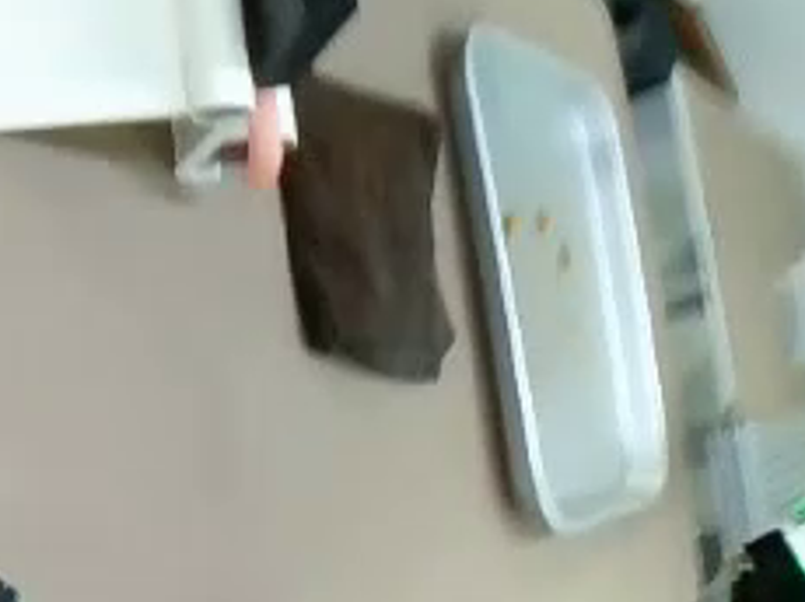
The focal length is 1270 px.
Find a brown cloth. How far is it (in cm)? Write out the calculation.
Pixel: (358, 176)
Endpoints: (356, 92), (375, 372)
Size in pixels = √((375 - 356)² + (372 - 92)²) = 281 px
Actual size ≈ 16.3 cm
Distance = focal length × actual size / size in pixels = 1270 × 16.3 / 281 = 73.7 cm
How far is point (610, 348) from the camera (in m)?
1.039
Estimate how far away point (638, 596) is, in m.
0.972
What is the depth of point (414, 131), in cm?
78.7
